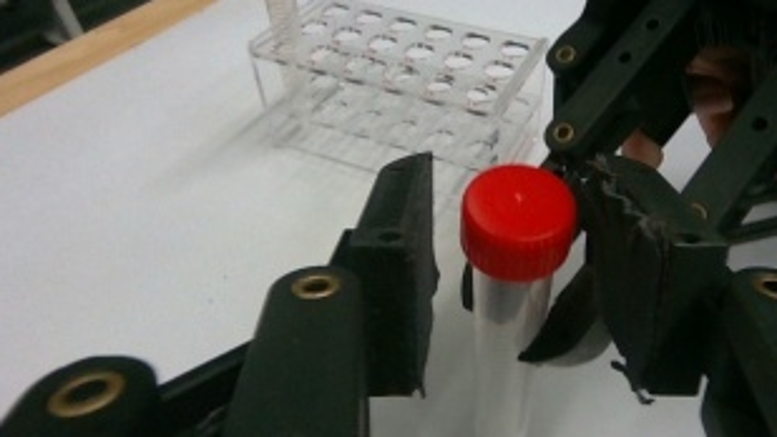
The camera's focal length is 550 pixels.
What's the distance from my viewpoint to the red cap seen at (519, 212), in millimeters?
98 mm or so.

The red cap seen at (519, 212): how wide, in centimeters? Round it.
My estimate is 2 cm.

